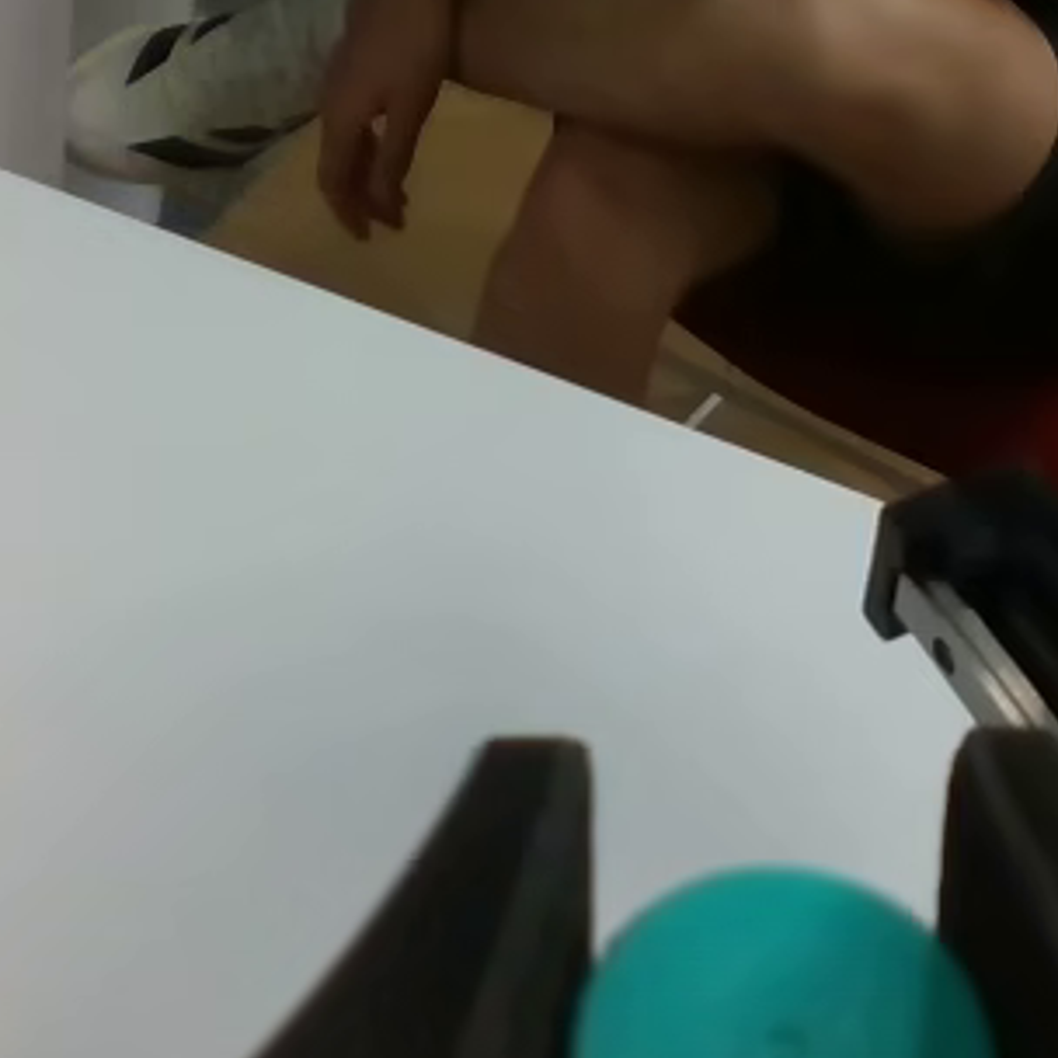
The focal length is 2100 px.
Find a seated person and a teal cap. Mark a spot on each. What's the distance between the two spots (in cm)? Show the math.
Seated person: pixel (969, 50), depth ≈ 100.3 cm
Teal cap: pixel (777, 1056), depth ≈ 9.9 cm
Offset in the image plane ≈ 22.2 cm
Depth offset = 100.3 - 9.9 = 90.4 cm
Total distance = sqrt(offset in the image plane^2 + depth offset^2) = sqrt(22.2^2 + 90.4^2) = 93.1 cm
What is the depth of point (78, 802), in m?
0.49
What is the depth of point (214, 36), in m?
1.25
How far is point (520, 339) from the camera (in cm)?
121.0
